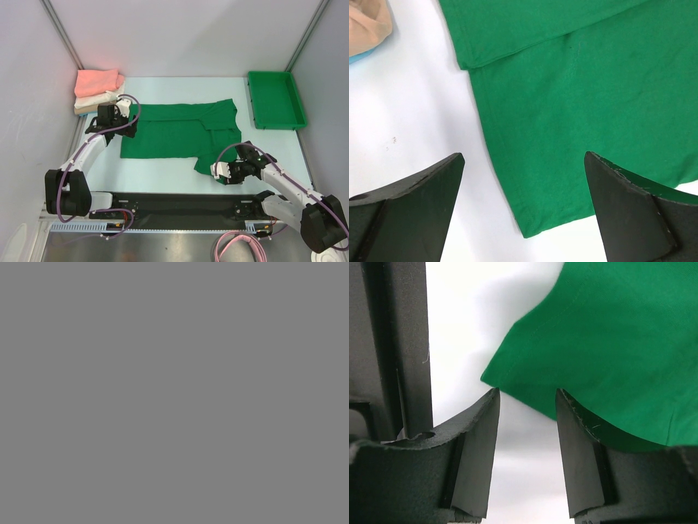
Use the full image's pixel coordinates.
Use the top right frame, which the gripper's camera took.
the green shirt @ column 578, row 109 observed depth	24.7 centimetres
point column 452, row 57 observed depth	26.0 centimetres
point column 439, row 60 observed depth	26.1 centimetres
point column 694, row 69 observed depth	23.8 centimetres
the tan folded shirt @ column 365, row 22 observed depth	21.4 centimetres
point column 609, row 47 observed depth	24.2 centimetres
